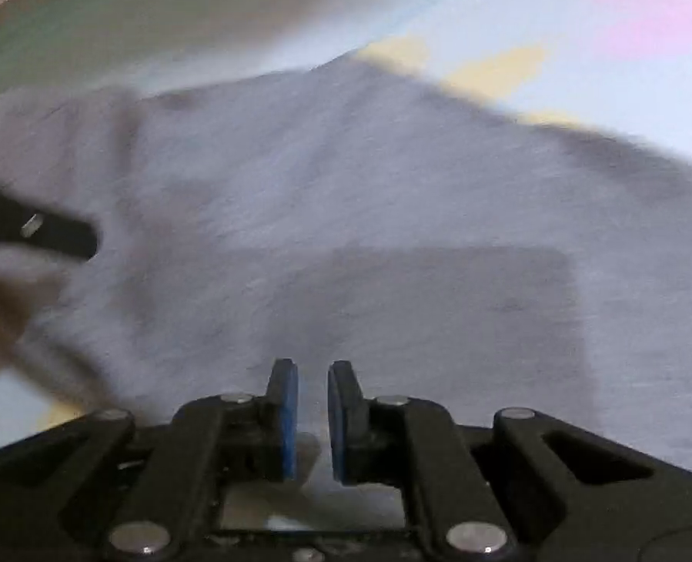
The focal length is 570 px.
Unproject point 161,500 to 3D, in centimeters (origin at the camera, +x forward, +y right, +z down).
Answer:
(6.4, -2.2, 2.7)

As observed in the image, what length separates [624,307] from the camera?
0.23 meters

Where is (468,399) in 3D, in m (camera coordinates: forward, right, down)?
(0.215, 0.047, 0.046)

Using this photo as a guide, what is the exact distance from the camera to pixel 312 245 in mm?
277

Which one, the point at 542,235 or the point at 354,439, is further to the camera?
the point at 542,235

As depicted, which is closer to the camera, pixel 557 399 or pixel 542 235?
pixel 557 399

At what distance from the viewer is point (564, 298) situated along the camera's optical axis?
0.777ft

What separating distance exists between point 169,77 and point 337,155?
25.9 cm

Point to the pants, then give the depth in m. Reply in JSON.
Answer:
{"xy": [449, 230], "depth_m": 0.269}

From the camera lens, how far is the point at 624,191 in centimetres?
25.7

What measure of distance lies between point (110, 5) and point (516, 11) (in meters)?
0.57

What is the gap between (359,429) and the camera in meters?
0.10

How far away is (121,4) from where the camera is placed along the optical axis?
69.0 cm

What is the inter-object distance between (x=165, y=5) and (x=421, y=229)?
21.61 inches

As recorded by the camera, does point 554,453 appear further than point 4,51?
No

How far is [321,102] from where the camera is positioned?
33.0 cm

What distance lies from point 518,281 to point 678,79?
0.22 metres

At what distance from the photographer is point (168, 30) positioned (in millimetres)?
568
